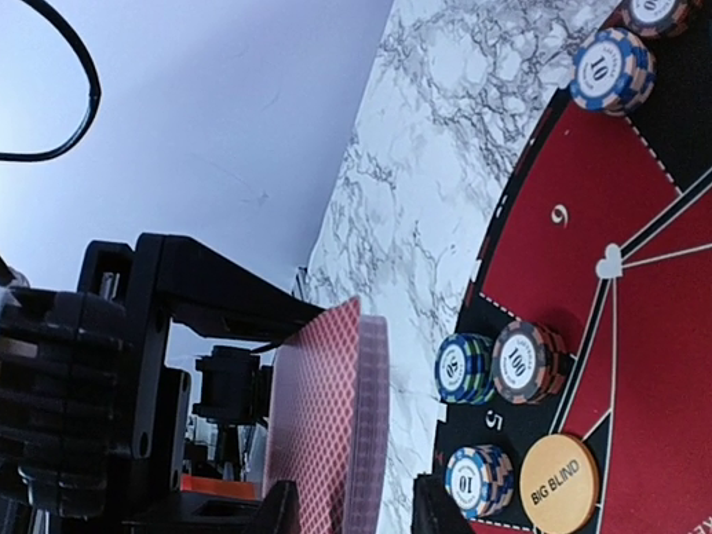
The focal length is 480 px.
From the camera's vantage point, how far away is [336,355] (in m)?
0.123

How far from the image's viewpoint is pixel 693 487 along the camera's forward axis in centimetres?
12.9

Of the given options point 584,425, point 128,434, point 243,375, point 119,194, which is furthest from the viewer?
point 119,194

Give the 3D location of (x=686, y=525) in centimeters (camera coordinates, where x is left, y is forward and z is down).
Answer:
(-12.0, 12.6, 9.4)

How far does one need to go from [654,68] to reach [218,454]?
1.404 metres

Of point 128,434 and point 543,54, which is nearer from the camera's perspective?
point 128,434

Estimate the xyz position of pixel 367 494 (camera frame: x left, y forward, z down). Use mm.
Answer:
(-3, 109, 57)

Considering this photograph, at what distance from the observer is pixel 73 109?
52.2 centimetres

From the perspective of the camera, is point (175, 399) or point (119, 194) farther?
point (119, 194)

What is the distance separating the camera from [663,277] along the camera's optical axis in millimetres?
162

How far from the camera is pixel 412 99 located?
420 mm

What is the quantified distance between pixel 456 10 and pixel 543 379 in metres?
0.312

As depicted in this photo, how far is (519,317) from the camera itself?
24.3 cm

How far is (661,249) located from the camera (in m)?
0.164

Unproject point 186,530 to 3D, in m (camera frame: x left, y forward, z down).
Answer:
(0.049, 0.118, 0.077)

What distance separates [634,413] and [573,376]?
3.9 cm

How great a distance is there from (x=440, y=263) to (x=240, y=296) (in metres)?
0.212

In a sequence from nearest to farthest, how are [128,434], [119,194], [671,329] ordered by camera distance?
[128,434] < [671,329] < [119,194]

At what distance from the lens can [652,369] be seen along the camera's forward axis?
159mm

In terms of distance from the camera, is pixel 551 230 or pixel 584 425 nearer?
pixel 584 425

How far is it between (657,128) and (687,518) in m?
0.156

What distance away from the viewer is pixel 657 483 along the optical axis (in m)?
0.144

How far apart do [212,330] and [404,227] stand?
24.7 centimetres
